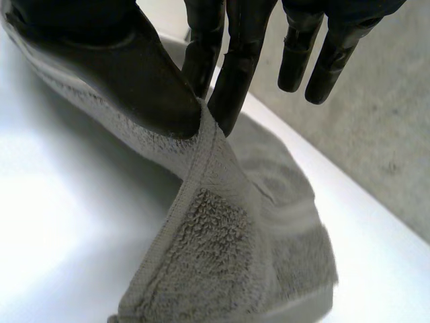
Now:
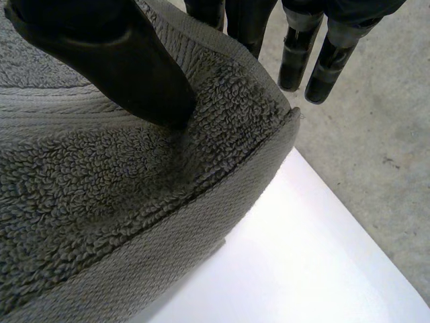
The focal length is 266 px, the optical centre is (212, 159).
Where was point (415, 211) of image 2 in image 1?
out of view
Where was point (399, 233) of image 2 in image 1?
out of view
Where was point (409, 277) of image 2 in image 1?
out of view
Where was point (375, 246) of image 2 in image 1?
out of view
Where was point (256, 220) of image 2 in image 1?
[397, 309]
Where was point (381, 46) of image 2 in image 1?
out of view
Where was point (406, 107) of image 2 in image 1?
out of view
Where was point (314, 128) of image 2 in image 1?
[418, 203]
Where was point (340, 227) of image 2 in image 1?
out of view
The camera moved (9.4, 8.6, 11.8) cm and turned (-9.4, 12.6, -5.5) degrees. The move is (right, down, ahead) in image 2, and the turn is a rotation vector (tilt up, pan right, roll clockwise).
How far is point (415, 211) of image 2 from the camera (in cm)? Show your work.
In image 1: out of view, so can't triangulate
Depth ≈ 43.5 cm
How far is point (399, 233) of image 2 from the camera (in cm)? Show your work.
In image 1: out of view, so can't triangulate
Depth ≈ 44.9 cm
